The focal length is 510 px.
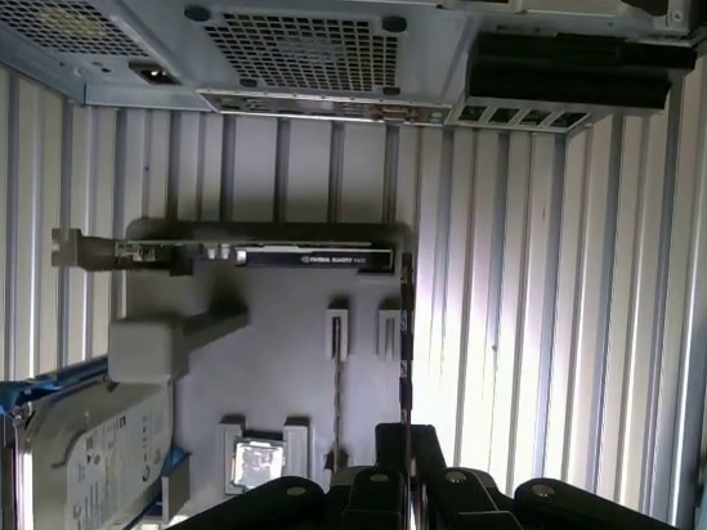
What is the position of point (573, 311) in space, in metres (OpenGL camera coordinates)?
(0.158, -0.034, -0.359)

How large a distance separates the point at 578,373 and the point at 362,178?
0.210 meters

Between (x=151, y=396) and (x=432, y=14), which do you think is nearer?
(x=432, y=14)

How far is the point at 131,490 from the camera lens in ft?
1.008

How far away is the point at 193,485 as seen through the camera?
36.7cm

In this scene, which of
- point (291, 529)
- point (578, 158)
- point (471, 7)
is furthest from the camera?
point (578, 158)

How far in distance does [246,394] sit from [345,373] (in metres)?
0.073

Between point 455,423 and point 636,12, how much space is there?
0.275 m

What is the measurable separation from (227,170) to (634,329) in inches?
12.38

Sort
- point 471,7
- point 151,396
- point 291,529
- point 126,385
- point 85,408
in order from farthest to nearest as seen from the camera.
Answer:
point 151,396
point 126,385
point 85,408
point 471,7
point 291,529

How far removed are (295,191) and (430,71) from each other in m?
0.143

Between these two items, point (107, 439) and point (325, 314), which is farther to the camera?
point (325, 314)

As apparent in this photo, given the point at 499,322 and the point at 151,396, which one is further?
the point at 499,322

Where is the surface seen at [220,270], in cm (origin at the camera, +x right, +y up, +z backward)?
(-9.3, -0.4, -36.3)

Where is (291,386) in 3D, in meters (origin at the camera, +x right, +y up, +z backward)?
(-0.044, -0.087, -0.362)

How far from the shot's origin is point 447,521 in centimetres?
10.0

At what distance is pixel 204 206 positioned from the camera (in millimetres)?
370

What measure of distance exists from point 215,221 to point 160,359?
0.525 feet

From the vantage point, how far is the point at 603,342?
0.359 meters

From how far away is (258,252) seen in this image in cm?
28.7

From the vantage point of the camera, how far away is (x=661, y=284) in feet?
1.170

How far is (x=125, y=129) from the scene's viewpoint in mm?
372

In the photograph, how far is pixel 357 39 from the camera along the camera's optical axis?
22.6 cm
